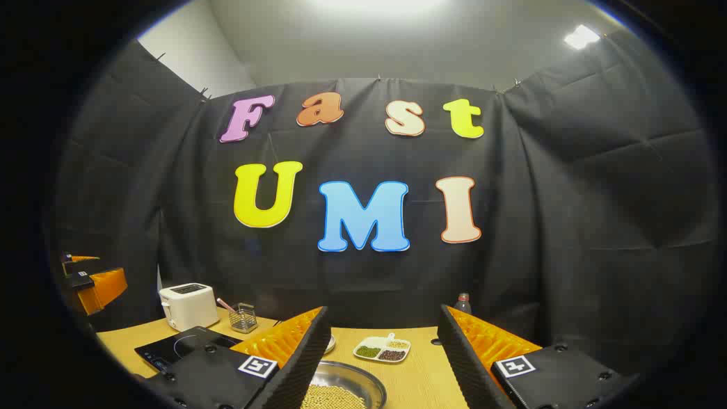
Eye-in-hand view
> farther from camera: the point at (431, 188) or the point at (371, 83)?
The point at (371, 83).
> farther from camera: the point at (293, 279) or the point at (353, 358)?
The point at (293, 279).
> farther from camera: the point at (202, 224) or the point at (443, 71)?
The point at (443, 71).
> Depth reading at the point at (365, 271)?
83.5 centimetres.
> I'd like to know the distance between the point at (443, 71) and the point at (371, 83).
148.2 centimetres.
